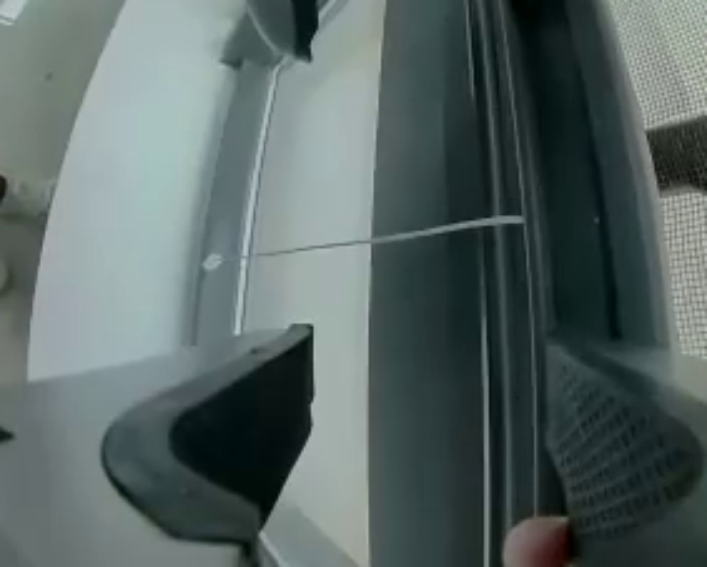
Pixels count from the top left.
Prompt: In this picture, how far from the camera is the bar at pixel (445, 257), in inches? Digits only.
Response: 6.1

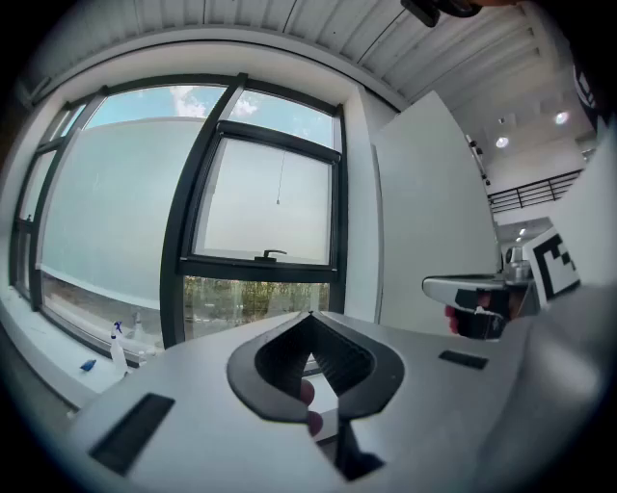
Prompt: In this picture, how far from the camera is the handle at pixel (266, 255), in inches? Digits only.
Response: 30.6

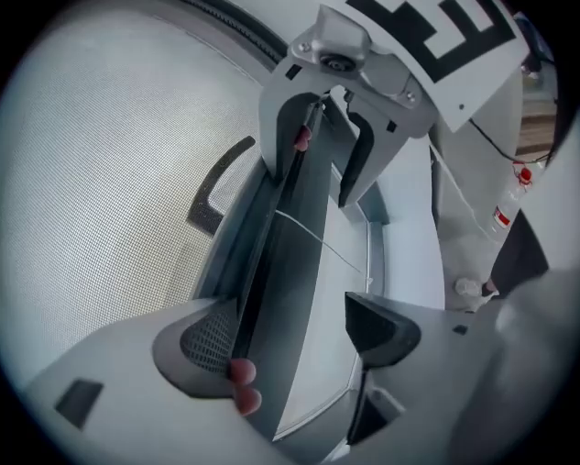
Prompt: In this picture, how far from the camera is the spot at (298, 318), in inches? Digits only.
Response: 4.7

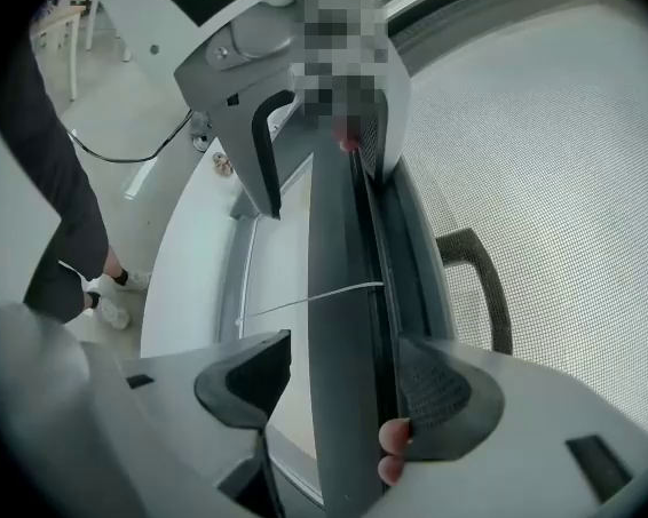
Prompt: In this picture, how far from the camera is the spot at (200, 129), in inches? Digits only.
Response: 37.5

